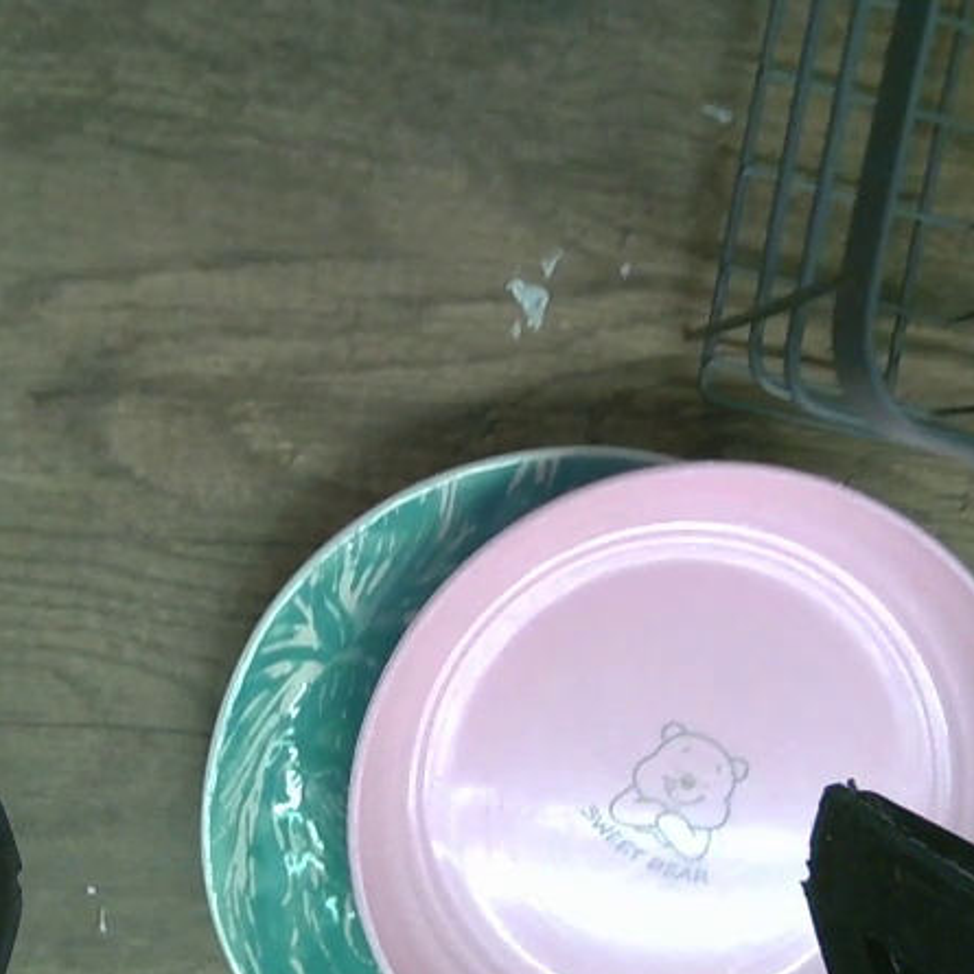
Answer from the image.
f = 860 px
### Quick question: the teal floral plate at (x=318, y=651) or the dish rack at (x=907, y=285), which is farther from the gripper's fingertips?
The dish rack.

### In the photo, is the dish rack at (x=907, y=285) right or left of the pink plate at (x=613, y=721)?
Right.

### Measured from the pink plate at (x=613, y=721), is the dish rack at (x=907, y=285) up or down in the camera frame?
Up.

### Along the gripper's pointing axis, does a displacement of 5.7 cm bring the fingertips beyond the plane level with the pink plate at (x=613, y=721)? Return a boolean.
False

